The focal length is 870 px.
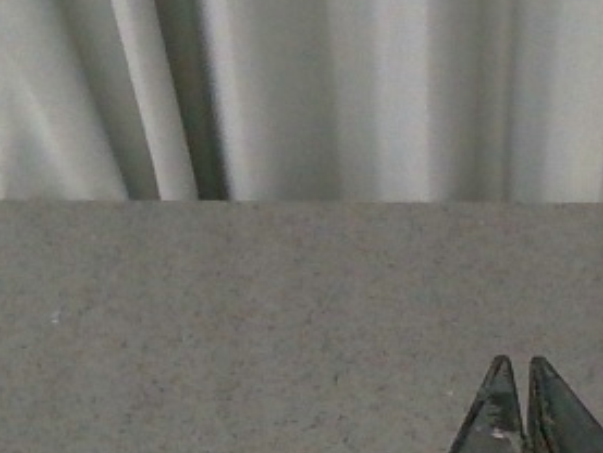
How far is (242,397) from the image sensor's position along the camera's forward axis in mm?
506

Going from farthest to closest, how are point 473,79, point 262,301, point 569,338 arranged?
point 473,79 → point 262,301 → point 569,338

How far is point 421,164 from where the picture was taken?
2.162ft

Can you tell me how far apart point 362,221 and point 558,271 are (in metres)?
0.153

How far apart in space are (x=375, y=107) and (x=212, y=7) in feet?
0.465

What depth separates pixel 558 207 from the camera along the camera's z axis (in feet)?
2.130

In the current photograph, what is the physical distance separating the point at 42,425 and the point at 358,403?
6.81 inches

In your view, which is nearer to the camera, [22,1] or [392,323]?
[392,323]

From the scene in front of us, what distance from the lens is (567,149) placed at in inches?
25.29

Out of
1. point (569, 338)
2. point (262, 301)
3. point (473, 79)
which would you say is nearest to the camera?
point (569, 338)

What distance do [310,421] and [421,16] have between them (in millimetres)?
283

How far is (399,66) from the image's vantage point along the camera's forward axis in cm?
62.4

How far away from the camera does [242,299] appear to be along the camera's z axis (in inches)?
22.96

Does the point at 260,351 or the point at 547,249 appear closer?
the point at 260,351

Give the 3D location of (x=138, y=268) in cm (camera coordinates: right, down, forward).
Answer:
(-11.0, 2.9, 62.2)

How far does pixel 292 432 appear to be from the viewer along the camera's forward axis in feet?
1.574

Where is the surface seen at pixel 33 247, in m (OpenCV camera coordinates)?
(-0.189, 0.014, 0.655)

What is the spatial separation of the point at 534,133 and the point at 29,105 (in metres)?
0.379

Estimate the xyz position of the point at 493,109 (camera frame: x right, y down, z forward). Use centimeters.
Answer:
(14.9, -9.1, 66.0)

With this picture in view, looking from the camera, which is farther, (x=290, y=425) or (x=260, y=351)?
(x=260, y=351)

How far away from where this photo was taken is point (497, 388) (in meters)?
0.089

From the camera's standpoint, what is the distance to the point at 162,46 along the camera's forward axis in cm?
63.8

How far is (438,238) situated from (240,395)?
0.198 meters
